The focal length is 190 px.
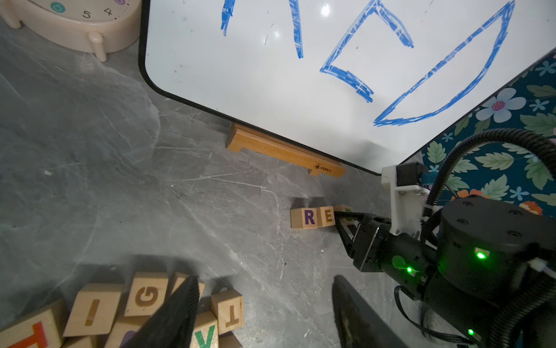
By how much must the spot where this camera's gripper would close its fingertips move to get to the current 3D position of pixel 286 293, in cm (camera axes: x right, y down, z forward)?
(2.5, 11.0, 18.8)

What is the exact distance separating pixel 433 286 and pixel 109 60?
417 millimetres

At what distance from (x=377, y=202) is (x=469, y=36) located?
1.013 feet

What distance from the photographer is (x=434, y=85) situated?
247mm

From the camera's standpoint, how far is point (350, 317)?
80 millimetres

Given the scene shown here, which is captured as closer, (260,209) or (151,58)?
(151,58)

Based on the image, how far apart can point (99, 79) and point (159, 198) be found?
142 mm

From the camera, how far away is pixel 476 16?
19.5 cm

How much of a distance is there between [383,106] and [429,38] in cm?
7.5

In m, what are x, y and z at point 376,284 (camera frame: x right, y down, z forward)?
(0.214, 0.204, 0.387)

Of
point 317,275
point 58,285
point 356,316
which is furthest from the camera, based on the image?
point 317,275

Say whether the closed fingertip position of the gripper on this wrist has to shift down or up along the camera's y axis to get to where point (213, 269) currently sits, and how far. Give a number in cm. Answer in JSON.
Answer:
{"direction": "down", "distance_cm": 5.8}

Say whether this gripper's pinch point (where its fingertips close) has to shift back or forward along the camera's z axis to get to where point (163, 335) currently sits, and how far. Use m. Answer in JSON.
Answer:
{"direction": "back", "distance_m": 0.037}

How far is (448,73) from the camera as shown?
0.781ft

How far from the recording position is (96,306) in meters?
0.161

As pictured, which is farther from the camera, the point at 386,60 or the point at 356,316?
the point at 386,60

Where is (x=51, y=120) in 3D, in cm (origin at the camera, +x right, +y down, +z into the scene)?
(-21.5, -5.1, 19.1)

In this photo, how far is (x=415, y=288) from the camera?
0.672 ft

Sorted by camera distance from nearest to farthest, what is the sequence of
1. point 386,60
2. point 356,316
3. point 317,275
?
point 356,316 < point 386,60 < point 317,275

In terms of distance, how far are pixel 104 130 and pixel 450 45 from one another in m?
0.388

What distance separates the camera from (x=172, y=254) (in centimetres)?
22.1

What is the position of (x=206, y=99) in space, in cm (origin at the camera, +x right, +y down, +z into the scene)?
(-6.8, -7.7, 21.1)

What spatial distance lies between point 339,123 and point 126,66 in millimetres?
276

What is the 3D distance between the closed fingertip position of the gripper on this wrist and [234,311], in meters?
0.155

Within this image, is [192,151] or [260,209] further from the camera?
[260,209]

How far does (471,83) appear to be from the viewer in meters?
0.252

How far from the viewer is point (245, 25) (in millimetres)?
168
